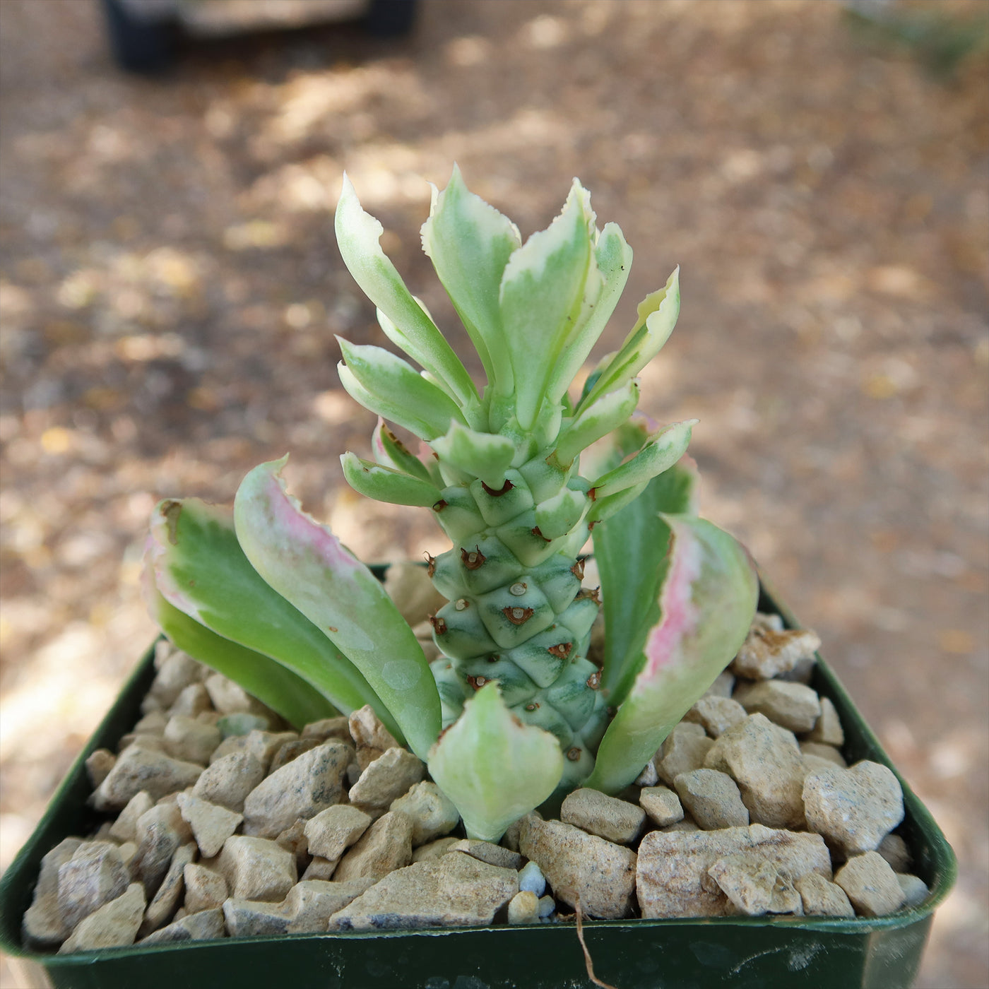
Q: Quick one: is the variegated succulent plant under 1 inch wide? Write 1 for yes and 0 for no.
A: 0
Q: Depth reading at the green leaf @ (338, 600)? Round it. Write numbers in words.
A: Six inches
